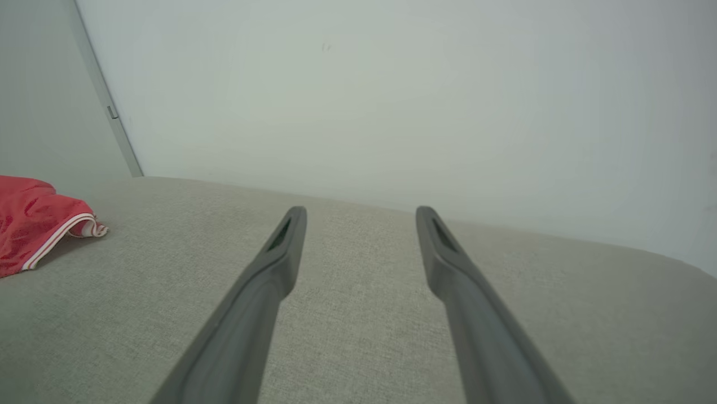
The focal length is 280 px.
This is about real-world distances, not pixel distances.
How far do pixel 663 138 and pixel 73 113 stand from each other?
126.8cm

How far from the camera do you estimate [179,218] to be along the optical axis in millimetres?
425

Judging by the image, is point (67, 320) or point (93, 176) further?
point (93, 176)

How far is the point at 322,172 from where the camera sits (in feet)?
2.153

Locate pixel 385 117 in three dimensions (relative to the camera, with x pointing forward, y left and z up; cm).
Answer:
(55.6, -5.5, 17.1)

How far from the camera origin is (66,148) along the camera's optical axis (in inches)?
25.89

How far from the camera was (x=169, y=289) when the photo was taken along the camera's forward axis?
0.300 m

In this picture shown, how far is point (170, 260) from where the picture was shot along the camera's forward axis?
33.9 cm

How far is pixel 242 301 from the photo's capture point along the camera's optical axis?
68 millimetres

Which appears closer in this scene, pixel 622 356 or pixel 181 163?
pixel 622 356

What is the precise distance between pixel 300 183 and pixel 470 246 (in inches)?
17.47

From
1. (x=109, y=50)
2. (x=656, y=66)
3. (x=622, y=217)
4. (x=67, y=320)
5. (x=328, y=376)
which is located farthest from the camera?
(x=109, y=50)

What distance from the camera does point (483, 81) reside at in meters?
0.480

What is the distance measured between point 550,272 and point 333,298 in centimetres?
26.9

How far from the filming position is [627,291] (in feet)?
1.023

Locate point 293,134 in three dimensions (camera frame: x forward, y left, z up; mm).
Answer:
(633, 151, 155)

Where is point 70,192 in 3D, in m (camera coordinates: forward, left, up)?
(0.677, 0.747, 0.025)

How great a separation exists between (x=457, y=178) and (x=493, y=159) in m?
0.078

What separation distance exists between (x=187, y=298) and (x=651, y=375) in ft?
1.466

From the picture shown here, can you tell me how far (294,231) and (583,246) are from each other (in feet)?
1.549

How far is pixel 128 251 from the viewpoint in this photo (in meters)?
0.356

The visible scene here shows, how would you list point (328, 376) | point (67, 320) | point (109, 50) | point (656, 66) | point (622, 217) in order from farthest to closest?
point (109, 50)
point (622, 217)
point (656, 66)
point (67, 320)
point (328, 376)

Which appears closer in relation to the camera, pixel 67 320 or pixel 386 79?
pixel 67 320
